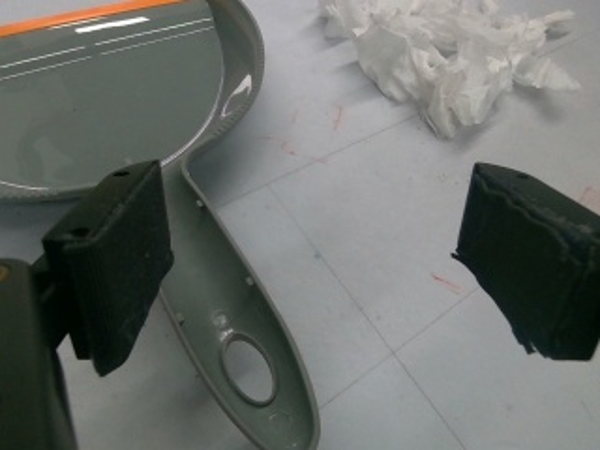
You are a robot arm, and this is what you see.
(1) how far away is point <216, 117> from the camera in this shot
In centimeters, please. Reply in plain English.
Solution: The estimated depth of point <216, 117> from the camera is 20.2 cm.
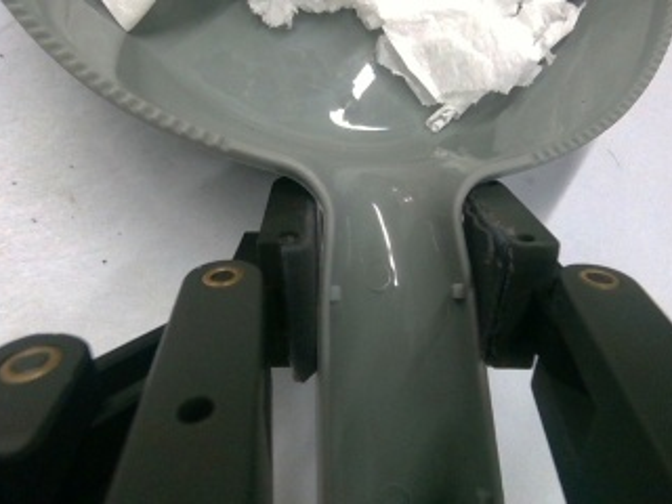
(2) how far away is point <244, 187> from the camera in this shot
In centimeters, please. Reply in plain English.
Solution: The estimated depth of point <244, 187> from the camera is 11.7 cm.
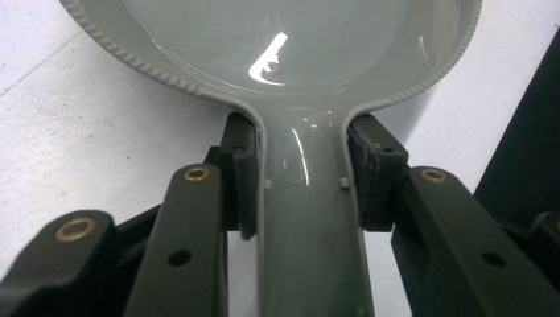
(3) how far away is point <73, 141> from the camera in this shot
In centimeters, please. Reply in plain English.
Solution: The estimated depth of point <73, 141> from the camera is 12.1 cm.
